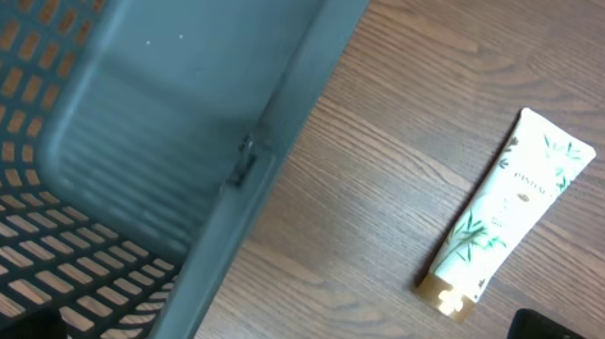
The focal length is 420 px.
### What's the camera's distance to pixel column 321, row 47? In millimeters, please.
157 millimeters

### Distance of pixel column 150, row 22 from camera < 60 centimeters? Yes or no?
Yes

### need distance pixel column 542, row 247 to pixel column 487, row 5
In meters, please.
0.249 meters

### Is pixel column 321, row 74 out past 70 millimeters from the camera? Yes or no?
Yes

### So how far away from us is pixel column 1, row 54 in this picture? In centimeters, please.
34.9 centimeters

